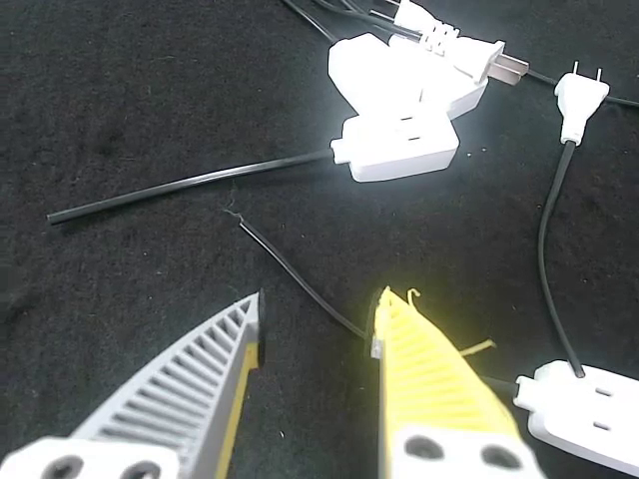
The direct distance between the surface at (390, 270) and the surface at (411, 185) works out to 47 mm.
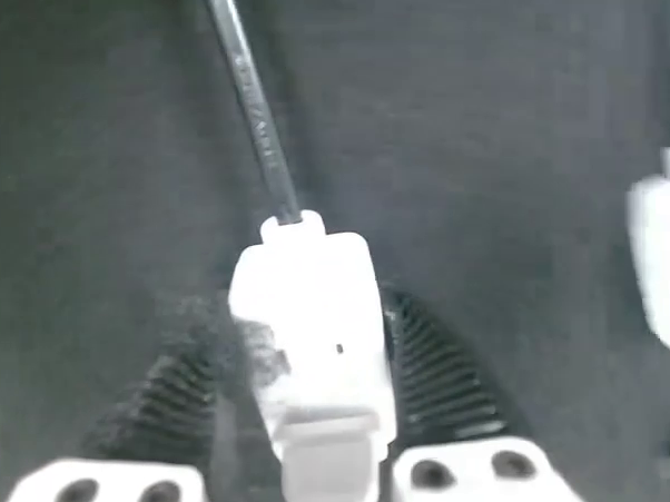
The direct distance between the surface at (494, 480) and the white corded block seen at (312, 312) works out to 50 mm.
